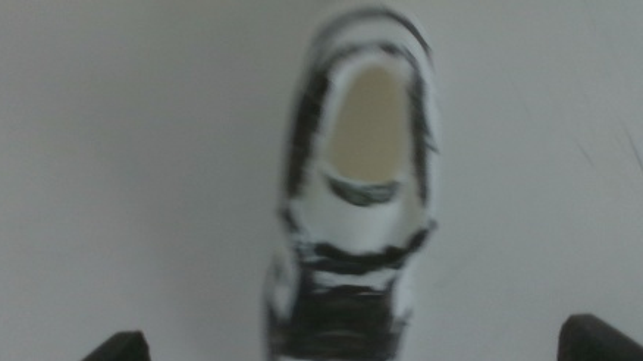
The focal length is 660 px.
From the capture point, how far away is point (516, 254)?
0.839 feet

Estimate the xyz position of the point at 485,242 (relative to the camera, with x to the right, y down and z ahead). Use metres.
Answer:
(0.063, 0.024, 0.255)

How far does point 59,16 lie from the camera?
246 mm

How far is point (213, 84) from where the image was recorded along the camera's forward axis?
249 mm

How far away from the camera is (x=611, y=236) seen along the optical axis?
0.253 metres

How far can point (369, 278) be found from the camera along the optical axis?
0.224m

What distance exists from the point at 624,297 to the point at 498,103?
0.303ft

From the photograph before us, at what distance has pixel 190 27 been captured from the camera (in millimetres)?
246

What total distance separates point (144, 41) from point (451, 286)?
0.148 m

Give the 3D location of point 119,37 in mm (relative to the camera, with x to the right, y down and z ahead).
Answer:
(-73, -52, 247)

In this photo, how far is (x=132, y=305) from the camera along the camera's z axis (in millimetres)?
265

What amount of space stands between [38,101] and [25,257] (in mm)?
61

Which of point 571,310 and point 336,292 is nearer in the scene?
point 336,292

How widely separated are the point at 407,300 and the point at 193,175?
0.094 meters

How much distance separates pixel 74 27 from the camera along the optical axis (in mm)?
247
